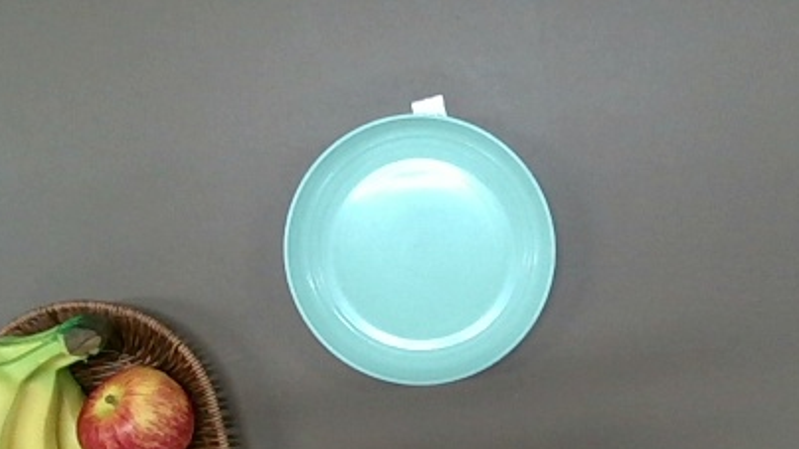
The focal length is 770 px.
[request] Suppose the length of the pale mint-green plate at <418, 232> minus the length of the apple came out below zero. Must something have gone wrong?
[reply] Yes
[request] Suppose the pale mint-green plate at <418, 232> exactly fills one box and the apple exactly fills another. Which box holds the apple, the smaller box or the bigger box?
[reply] The smaller box
[request] If someone looks at a mirrored copy of this photo, which side, left or right, should they search for the apple?
[reply] Right
